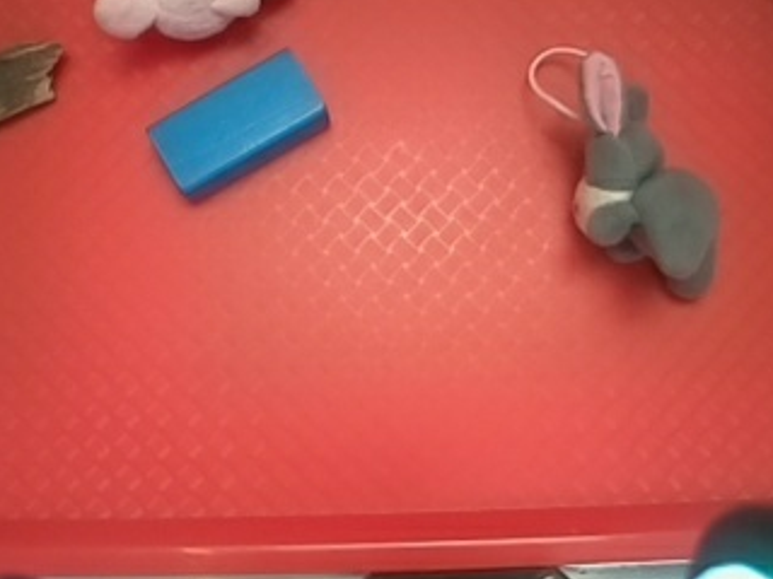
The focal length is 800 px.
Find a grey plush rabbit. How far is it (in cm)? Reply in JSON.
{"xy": [619, 194], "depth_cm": 29.4}
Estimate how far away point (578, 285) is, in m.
0.317
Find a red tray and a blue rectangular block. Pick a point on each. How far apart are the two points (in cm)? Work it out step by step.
Red tray: pixel (368, 358), depth ≈ 31.3 cm
Blue rectangular block: pixel (254, 117), depth ≈ 30.9 cm
Gap in the image plane ≈ 10.4 cm
Depth gap = 31.3 - 30.9 = 0.4 cm
Straight-line distance = sqrt(gap in the image plane^2 + depth gap^2) = sqrt(10.4^2 + 0.4^2) = 10.4 cm
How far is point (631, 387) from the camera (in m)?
0.314
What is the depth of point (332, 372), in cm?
31.2
